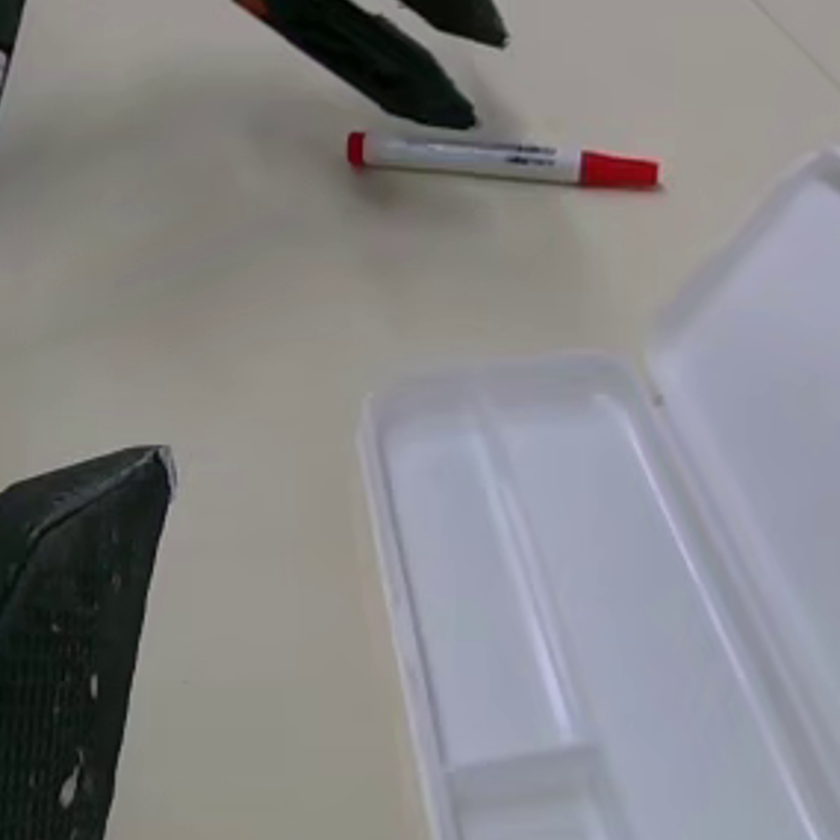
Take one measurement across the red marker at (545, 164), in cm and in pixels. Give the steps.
True span ~ 12.9 cm
Edge pixels: (348, 147), (659, 174)
Span in the image = sqrt((659 - 348)**2 + (174 - 147)**2) = 312 px
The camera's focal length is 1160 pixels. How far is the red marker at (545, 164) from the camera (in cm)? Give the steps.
Distance from the camera = focal length * true span / span in the image = 1160 * 12.9 / 312 = 48.0 cm
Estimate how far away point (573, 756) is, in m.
0.28
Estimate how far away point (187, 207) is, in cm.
45.3
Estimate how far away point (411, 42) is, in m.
0.44
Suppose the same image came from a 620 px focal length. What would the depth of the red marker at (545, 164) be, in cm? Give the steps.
Distance from the camera = focal length * true span / span in the image = 620 * 12.9 / 312 = 25.6 cm
